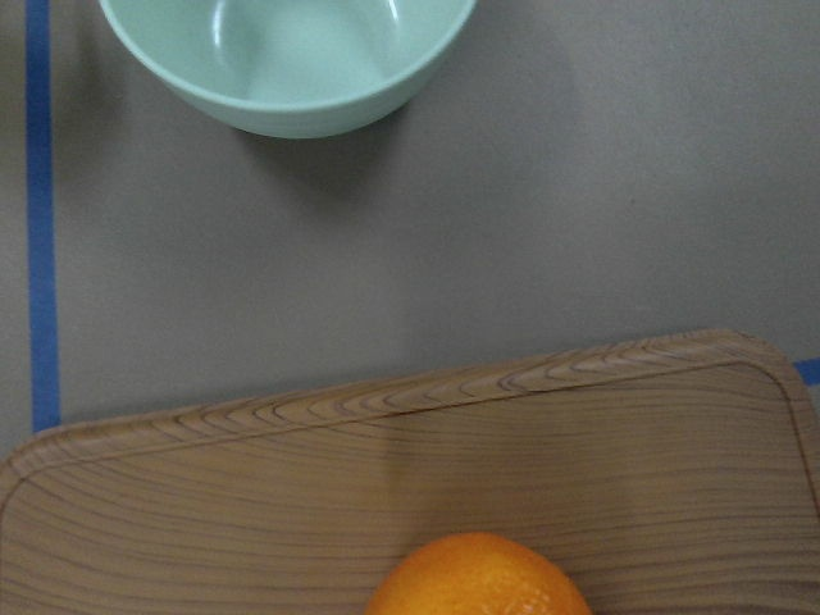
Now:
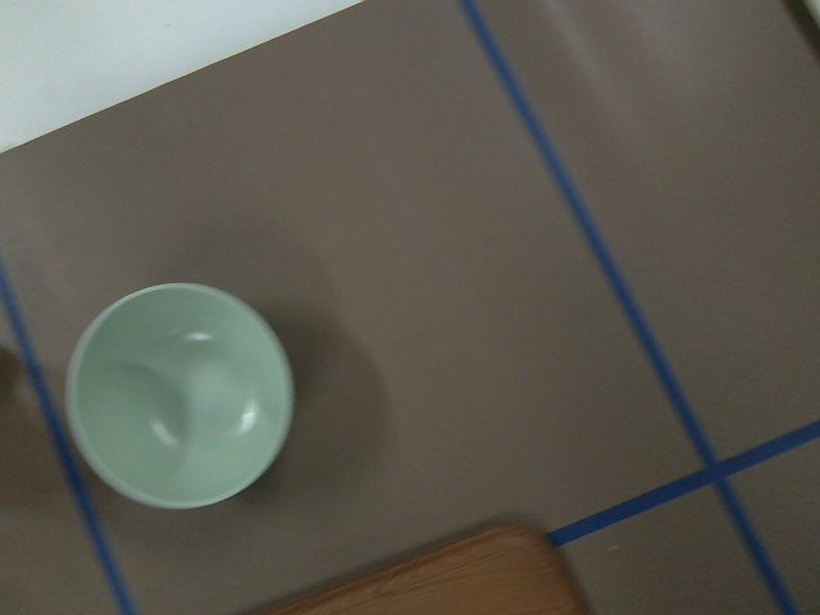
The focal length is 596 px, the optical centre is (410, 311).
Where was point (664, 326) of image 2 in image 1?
out of view
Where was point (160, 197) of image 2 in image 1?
out of view
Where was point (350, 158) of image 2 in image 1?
out of view
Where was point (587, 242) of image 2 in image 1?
out of view
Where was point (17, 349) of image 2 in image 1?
out of view
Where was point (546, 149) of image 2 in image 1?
out of view
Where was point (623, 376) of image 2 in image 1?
out of view
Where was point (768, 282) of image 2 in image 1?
out of view
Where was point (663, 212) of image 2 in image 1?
out of view
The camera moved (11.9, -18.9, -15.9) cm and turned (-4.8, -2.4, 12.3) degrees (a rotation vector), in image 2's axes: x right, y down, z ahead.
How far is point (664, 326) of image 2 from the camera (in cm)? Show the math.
Same point in image 1: out of view, so can't triangulate
Estimated depth ≈ 40.2 cm
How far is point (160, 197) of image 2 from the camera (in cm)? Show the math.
Same point in image 1: out of view, so can't triangulate
Estimated depth ≈ 43.5 cm
